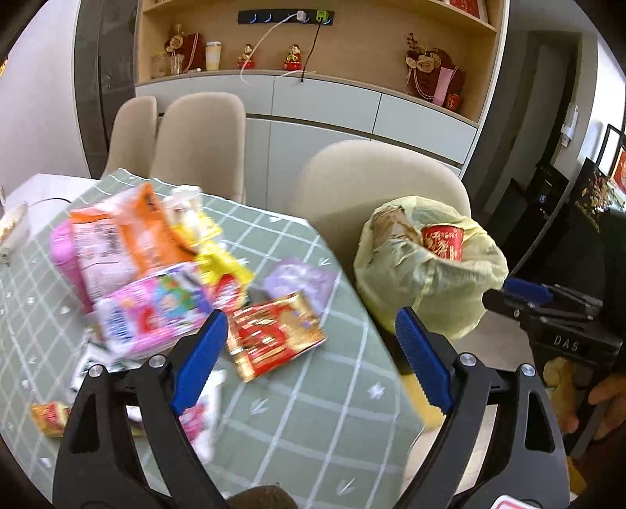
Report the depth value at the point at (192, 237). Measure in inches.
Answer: approx. 10.5 inches
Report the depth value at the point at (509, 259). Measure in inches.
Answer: approx. 57.0 inches
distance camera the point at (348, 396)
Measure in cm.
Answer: approx. 19.2 centimeters
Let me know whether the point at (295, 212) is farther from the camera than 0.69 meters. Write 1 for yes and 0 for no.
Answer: 0
